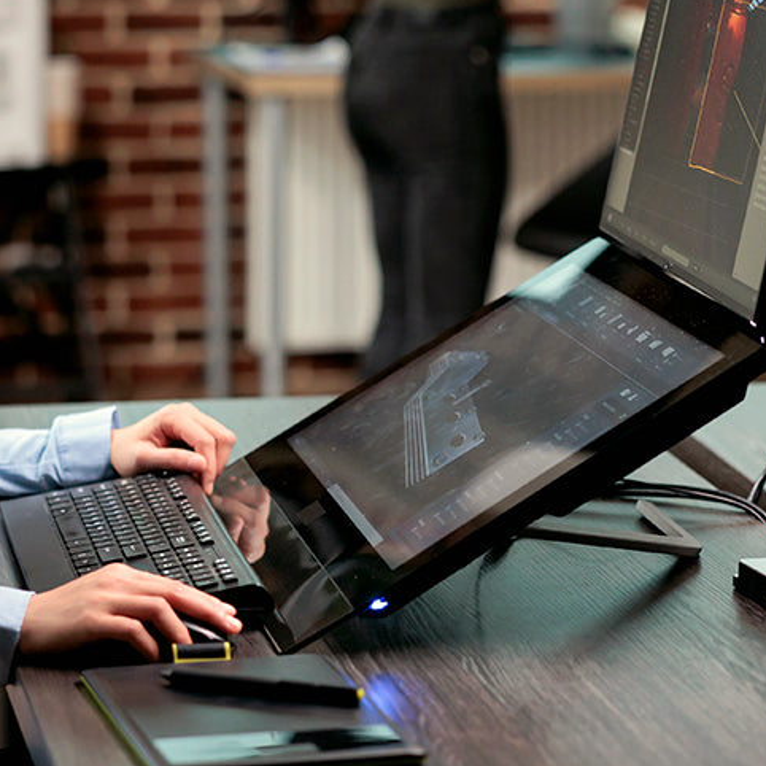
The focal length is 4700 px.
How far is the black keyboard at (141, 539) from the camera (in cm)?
352.9
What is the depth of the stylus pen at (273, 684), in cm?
319.5
